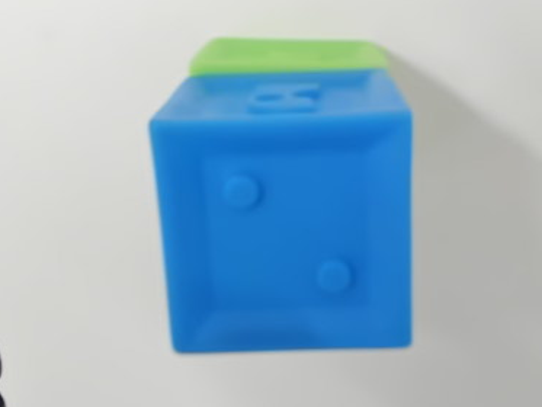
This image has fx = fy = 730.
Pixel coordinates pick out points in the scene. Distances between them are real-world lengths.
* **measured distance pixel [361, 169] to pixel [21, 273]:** 16.4 centimetres.
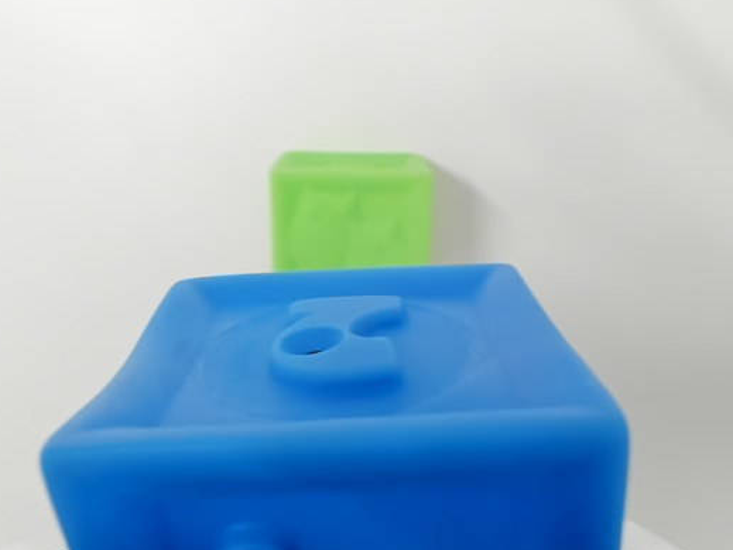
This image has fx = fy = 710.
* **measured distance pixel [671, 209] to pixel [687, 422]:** 9.4 centimetres.
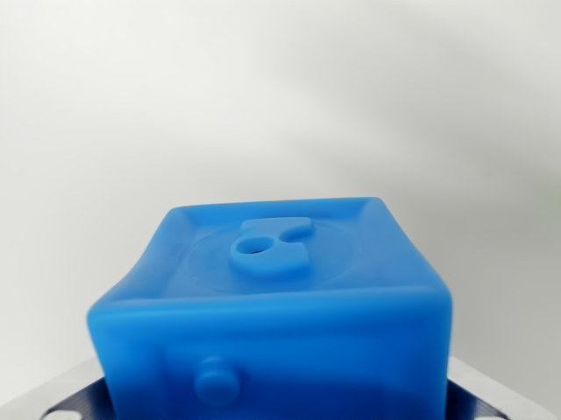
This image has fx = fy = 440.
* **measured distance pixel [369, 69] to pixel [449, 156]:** 6.7 centimetres.
